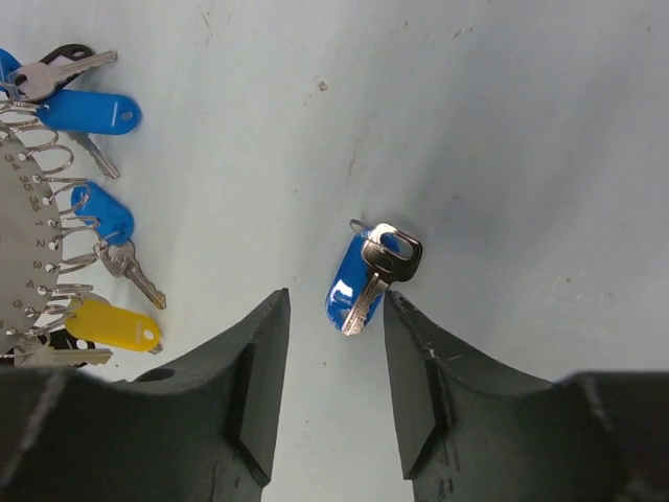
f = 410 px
1. Which side would I find the blue-tagged key at (115,217) on relative to my fingers, left or right?
Aligning the TCP with the blue-tagged key at (115,217) requires a shift to the left.
2. How much approach distance remains between the fingertips and the blue key at (351,276)? Use millimetres.
Along the gripper's pointing direction, the blue key at (351,276) lies ahead of the fingertips by 23 millimetres.
3. Quick one: lateral offset from the jaws to the blue key at (351,276)? Use millimetres.
To line the gripper up with the blue key at (351,276), it needs to move 7 millimetres to the right.
4. What forward distance along the gripper's axis separates the fingertips from the blue-tagged key at (115,217)? Use millimetres.
The fingertips would draw level with the blue-tagged key at (115,217) after a forward move of 76 millimetres.
